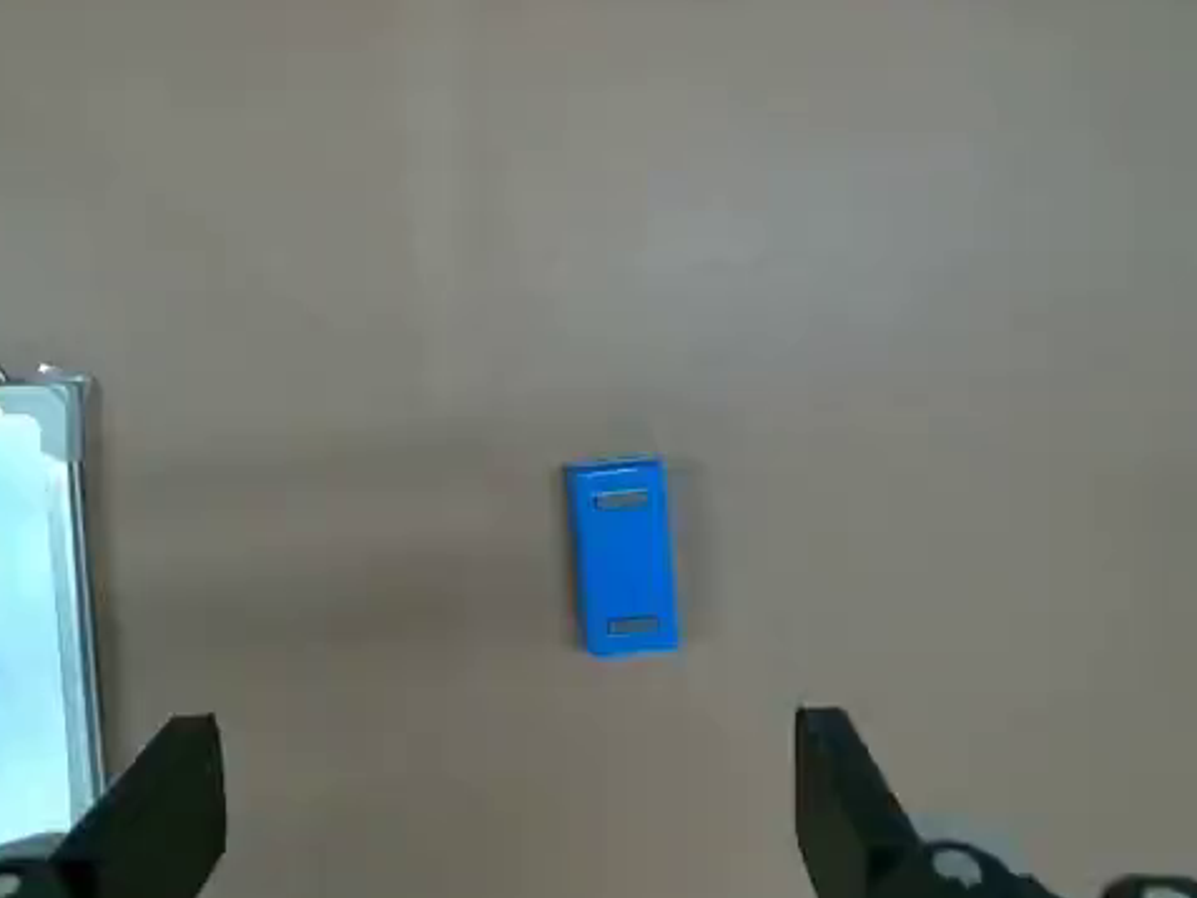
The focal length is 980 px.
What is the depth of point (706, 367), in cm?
57.1
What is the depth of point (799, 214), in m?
0.567
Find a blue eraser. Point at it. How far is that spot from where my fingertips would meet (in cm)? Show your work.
Where the fingertips would meet: at (517, 716), depth ≈ 15.6 cm
Blue eraser: at (621, 495), depth ≈ 54.1 cm
Forward = object depth - fingertip depth = 54.1 - 15.6 = 38.5 cm
Right of the fingertips ≈ 3.7 cm
Down from the fingertips ≈ 1.2 cm
Distance = sqrt(forward^2 + right^2 + down^2) = sqrt(38.5^2 + 3.7^2 + 1.2^2) = 38.7 cm
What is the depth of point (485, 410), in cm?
57.3
